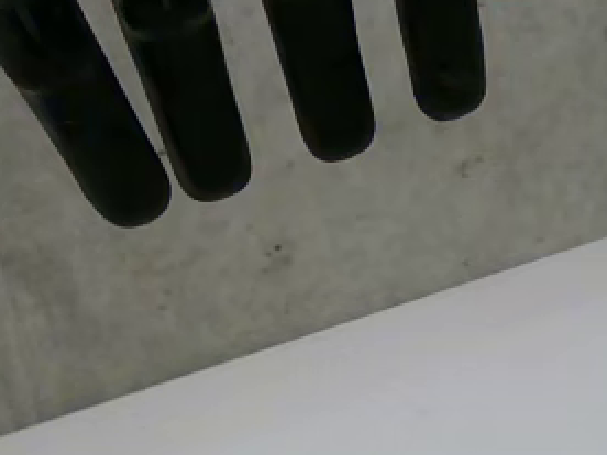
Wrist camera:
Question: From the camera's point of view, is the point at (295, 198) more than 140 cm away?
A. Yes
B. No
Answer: B

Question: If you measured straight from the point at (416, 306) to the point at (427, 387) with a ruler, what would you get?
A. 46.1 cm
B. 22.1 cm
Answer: B

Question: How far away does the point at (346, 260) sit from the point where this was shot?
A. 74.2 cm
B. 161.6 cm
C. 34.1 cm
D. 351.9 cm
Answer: A

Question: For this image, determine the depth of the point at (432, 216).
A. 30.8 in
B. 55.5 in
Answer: A

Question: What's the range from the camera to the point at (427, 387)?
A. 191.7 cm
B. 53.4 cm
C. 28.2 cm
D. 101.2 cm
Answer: B

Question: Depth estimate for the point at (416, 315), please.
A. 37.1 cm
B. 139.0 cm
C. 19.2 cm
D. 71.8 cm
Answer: D

